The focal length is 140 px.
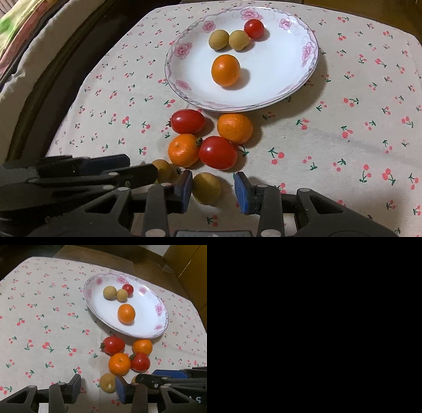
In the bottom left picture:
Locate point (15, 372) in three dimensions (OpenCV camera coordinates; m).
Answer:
(-0.122, 0.057, 0.153)

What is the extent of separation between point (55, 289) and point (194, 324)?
0.399 meters

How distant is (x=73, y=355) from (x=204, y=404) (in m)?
0.179

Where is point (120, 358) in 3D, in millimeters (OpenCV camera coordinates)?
(24, 43, 191)

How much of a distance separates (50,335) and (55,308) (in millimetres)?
60

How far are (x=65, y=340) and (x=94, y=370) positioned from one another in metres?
0.065

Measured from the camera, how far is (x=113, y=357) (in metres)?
0.195

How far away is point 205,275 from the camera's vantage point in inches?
28.17

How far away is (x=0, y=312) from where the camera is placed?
0.641 ft

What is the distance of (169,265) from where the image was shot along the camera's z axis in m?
1.160

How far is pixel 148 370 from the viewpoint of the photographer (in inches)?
8.71

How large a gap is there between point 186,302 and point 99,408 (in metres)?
0.437

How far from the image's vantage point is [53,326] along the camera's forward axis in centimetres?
21.4

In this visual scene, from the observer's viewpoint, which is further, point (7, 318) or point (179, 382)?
point (7, 318)

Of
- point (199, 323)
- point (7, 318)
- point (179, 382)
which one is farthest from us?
point (199, 323)

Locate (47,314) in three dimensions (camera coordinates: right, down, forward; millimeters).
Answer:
(-98, -27, 226)

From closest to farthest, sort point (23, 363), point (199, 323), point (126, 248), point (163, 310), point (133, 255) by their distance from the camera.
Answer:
point (23, 363)
point (163, 310)
point (199, 323)
point (126, 248)
point (133, 255)

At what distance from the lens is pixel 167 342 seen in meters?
0.272

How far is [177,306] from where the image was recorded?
377 millimetres

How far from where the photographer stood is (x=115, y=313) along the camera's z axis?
26.9cm

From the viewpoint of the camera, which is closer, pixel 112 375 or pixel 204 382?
pixel 204 382

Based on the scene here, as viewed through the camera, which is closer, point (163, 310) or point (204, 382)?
point (204, 382)

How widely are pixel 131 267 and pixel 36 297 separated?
0.362m
